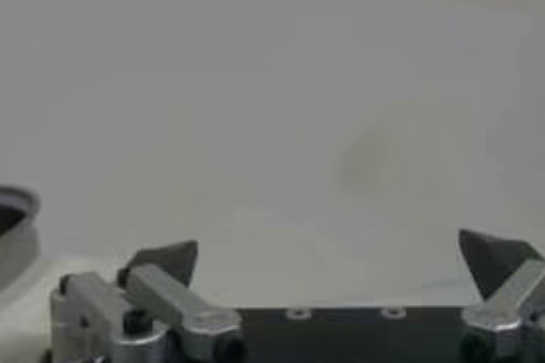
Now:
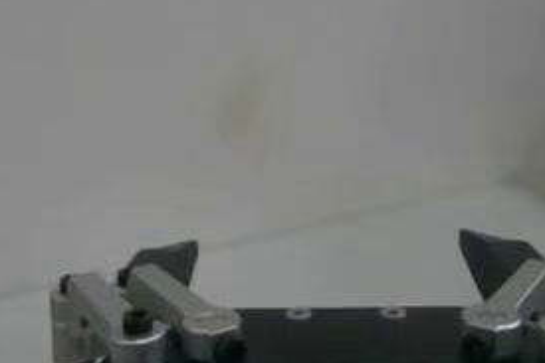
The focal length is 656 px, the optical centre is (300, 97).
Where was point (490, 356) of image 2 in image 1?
on the gripper
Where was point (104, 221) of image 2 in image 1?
[227, 270]
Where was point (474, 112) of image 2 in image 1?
out of view
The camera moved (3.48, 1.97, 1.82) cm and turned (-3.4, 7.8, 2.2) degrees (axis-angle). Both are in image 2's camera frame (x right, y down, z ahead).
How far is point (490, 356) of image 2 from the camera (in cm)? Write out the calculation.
Match in image 1: it moves with the camera, so can't triangulate
Depth ≈ 14.6 cm
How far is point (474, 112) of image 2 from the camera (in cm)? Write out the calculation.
Match in image 1: out of view, so can't triangulate
Depth ≈ 71.7 cm
